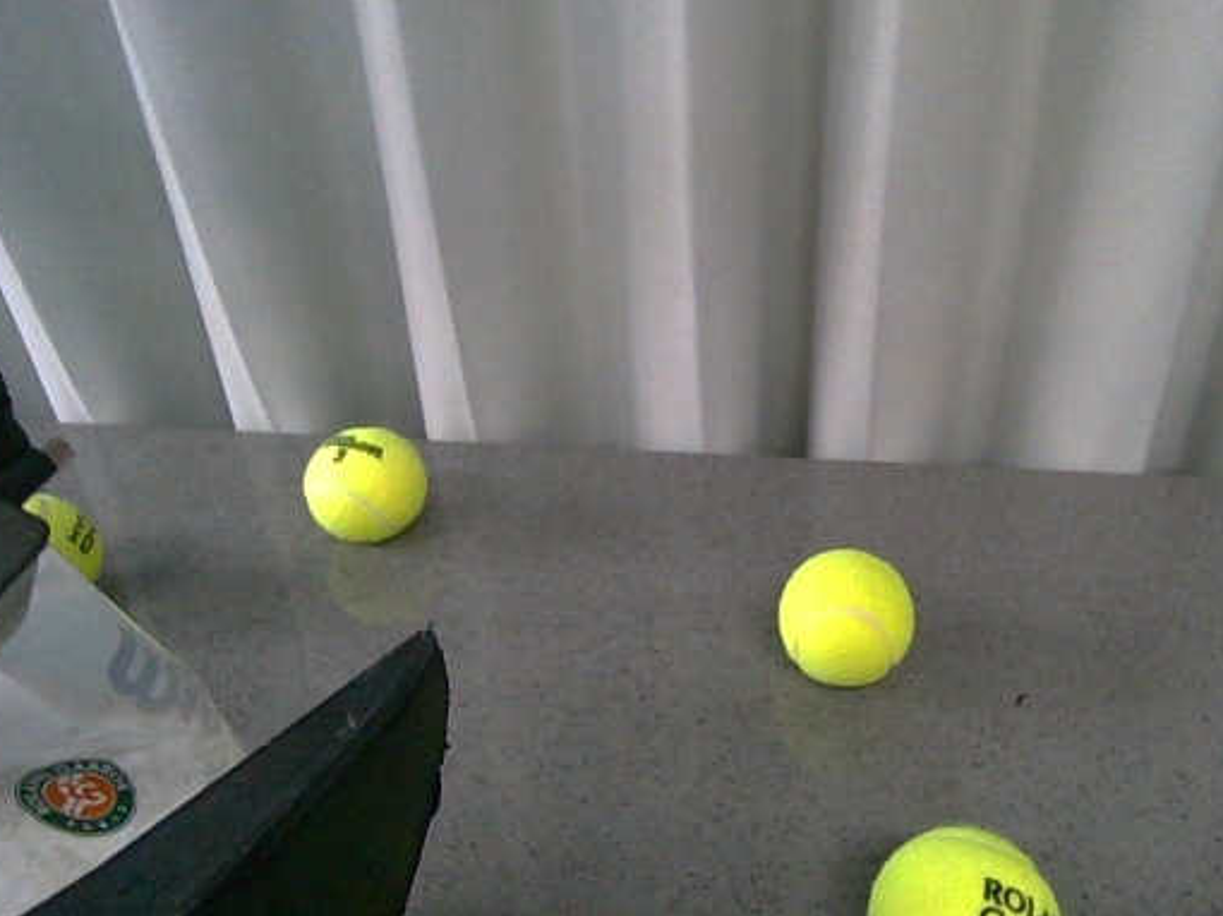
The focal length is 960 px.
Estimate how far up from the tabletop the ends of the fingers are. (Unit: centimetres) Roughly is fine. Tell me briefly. The tips are 28 cm up.
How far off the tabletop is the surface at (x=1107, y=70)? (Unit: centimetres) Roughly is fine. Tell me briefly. It's 27 cm up.
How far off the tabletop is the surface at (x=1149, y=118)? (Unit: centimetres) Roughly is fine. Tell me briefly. Its height is 24 cm.
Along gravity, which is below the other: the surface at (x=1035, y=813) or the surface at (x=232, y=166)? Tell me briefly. The surface at (x=1035, y=813) is lower.
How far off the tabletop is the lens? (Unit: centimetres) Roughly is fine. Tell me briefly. It's 34 cm up.
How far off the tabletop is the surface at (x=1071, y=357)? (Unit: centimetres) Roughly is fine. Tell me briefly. Its height is 8 cm.
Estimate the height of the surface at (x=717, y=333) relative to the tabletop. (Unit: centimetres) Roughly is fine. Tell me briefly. Its height is 10 cm.
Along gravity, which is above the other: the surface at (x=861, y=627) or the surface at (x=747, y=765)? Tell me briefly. It's the surface at (x=861, y=627).
